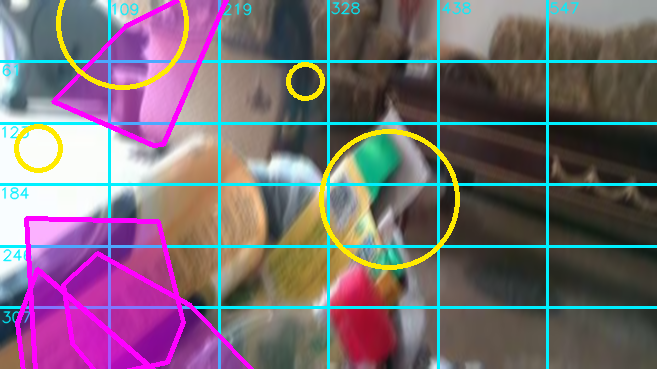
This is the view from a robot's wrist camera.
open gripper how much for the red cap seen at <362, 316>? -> 0.9 inches
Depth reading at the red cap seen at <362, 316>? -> 6.3 inches
